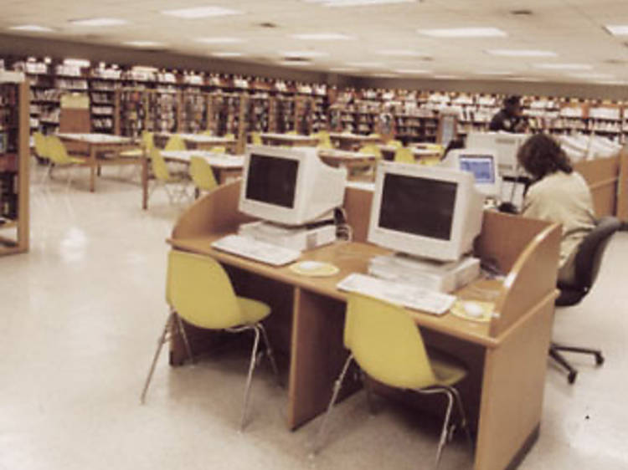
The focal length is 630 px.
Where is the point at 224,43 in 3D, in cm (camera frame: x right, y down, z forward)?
(-173, -372, 1222)

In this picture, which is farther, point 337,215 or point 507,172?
point 507,172

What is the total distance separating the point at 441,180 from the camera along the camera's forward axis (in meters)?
2.73

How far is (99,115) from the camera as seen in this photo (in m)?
14.0

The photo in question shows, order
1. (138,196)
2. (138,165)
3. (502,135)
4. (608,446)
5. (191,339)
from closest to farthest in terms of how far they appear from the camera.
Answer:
(608,446) < (191,339) < (502,135) < (138,196) < (138,165)

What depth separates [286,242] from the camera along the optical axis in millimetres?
3219

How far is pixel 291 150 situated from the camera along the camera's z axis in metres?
3.23

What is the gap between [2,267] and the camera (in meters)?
5.13

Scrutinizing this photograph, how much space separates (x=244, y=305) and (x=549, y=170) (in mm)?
2020

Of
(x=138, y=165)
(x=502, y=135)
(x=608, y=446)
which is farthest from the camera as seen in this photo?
(x=138, y=165)

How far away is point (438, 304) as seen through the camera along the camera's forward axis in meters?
2.46

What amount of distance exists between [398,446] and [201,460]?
865 mm

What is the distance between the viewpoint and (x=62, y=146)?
891cm

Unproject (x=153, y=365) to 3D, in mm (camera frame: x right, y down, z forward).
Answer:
(-779, 637, 3070)

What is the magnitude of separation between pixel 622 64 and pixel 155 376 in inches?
445

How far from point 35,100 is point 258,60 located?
5840mm

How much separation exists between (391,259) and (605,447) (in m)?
1.29

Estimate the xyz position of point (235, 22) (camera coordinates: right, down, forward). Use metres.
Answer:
(-1.12, -3.05, 9.04)

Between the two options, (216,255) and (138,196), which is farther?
(138,196)

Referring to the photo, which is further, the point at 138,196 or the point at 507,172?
the point at 138,196

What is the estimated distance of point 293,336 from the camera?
2828mm

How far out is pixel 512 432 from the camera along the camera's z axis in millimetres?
2557

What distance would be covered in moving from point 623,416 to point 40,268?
4.33m
